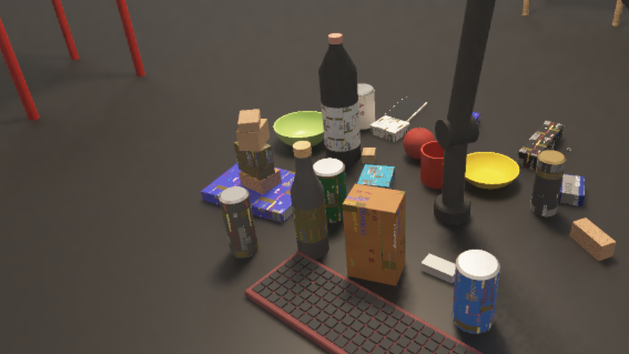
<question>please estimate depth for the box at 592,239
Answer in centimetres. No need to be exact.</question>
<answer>Approx. 90 cm.</answer>
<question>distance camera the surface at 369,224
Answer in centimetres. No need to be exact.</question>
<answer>Approx. 86 cm.</answer>
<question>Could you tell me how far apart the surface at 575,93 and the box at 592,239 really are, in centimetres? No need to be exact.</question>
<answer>Approx. 75 cm.</answer>
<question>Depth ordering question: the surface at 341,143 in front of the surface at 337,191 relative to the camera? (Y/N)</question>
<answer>N.</answer>
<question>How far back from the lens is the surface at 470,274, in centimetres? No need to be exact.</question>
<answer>Approx. 74 cm.</answer>
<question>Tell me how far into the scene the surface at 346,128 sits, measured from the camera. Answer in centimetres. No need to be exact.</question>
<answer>Approx. 121 cm.</answer>
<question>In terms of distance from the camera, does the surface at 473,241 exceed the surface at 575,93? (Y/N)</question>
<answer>N.</answer>
